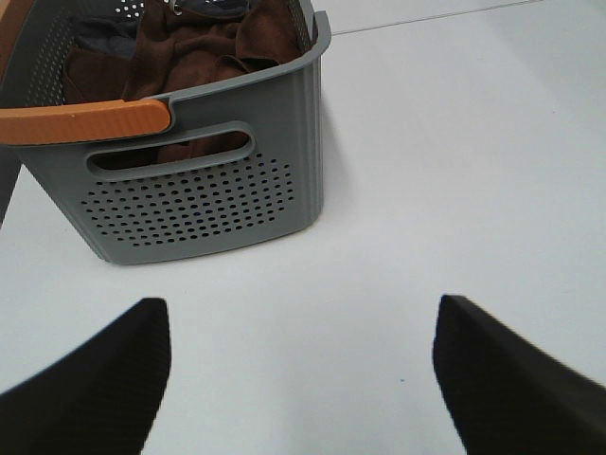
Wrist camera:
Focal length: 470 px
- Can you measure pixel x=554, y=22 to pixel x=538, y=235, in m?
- ~0.411 metres
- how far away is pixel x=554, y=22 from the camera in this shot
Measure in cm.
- ~68.6 centimetres
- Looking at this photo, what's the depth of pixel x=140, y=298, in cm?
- ~43.0 centimetres
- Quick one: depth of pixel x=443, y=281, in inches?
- ~16.4 inches
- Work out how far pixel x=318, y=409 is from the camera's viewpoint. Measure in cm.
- ~35.2 centimetres
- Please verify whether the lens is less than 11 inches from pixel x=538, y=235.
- no
